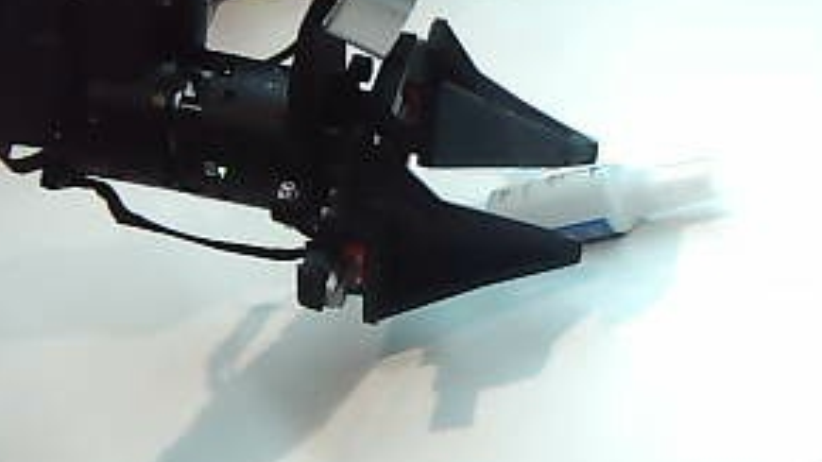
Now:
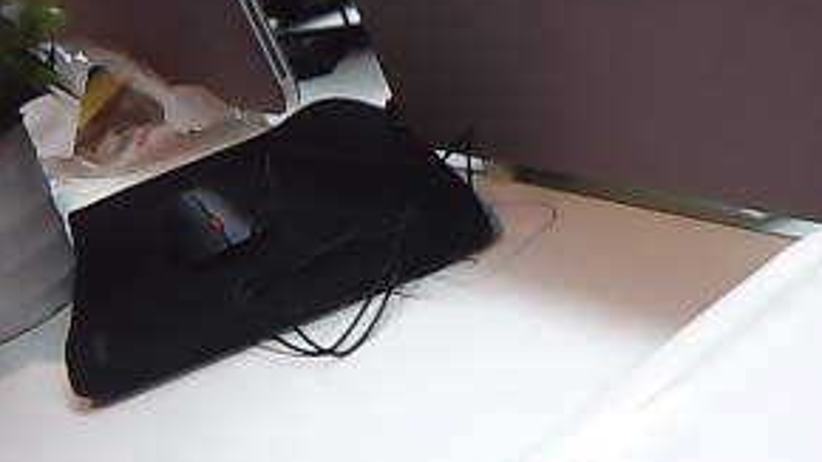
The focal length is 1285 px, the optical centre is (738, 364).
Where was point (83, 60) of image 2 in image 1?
out of view
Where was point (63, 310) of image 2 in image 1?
out of view
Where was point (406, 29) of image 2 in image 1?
out of view
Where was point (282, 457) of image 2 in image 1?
[699, 9]
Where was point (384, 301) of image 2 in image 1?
out of view
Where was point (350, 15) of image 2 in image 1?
out of view
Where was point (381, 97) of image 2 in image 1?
out of view
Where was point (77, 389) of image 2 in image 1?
out of view
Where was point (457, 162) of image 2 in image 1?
out of view
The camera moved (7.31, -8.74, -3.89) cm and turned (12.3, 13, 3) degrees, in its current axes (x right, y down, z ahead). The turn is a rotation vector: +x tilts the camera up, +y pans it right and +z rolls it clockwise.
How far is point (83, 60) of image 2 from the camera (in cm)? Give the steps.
In image 1: out of view, so can't triangulate
Estimated depth ~ 126.4 cm
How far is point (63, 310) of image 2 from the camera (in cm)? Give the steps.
In image 1: out of view, so can't triangulate
Estimated depth ~ 98.9 cm
